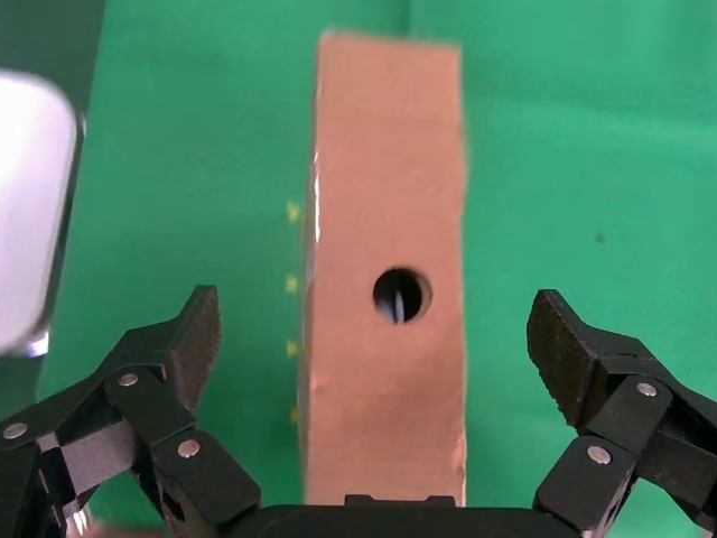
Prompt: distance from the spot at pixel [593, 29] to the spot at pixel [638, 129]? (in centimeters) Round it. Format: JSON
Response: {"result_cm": 10}

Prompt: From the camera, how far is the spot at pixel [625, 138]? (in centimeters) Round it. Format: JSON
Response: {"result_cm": 41}

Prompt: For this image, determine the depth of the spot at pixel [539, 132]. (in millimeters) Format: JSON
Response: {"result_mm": 405}

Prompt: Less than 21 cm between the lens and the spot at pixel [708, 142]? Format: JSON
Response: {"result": false}

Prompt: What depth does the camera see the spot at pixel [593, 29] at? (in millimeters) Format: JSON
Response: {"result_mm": 423}

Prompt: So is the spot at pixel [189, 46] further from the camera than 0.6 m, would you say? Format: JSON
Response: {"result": false}

